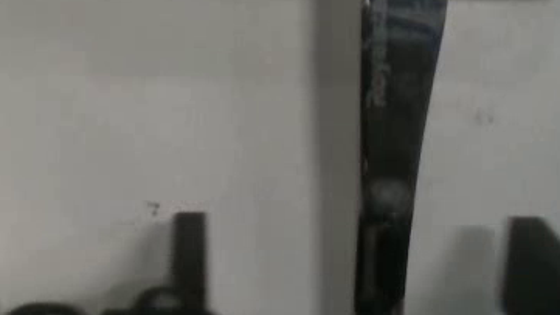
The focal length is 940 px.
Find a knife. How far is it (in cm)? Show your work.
Position in the image: (404, 8)
Endpoints: (362, 63), (435, 66)
Apparent span = √((435 − 362)² + (66 − 63)²) = 73 px
True span ≈ 1.5 cm
Distance = focal length × true span ÷ apparent span = 940 × 1.5 ÷ 73 = 19.3 cm
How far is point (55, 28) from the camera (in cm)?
20.2
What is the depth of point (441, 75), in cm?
20.6
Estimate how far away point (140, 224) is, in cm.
19.8
